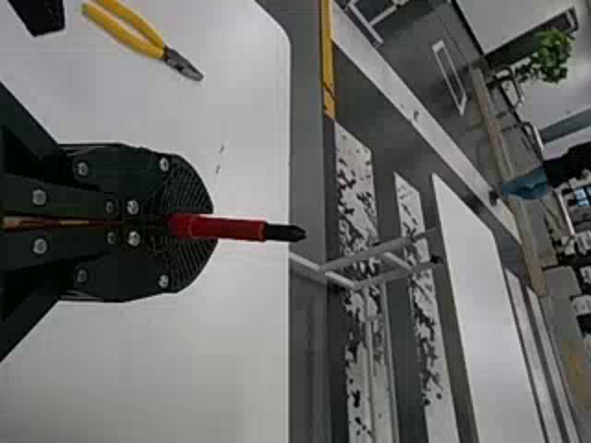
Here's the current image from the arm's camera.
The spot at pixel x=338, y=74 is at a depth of 2.83 m.
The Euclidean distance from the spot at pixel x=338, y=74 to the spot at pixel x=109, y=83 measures 2.56 m.
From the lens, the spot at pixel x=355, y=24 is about 3.47 m away.
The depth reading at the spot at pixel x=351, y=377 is 1.81 m.
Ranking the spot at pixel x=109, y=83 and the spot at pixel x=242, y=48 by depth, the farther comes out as the spot at pixel x=242, y=48.
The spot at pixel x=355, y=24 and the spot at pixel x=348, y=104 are 1.16 m apart.
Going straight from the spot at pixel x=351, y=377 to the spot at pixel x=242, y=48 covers 1.53 m.
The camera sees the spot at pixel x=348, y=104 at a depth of 2.77 m.
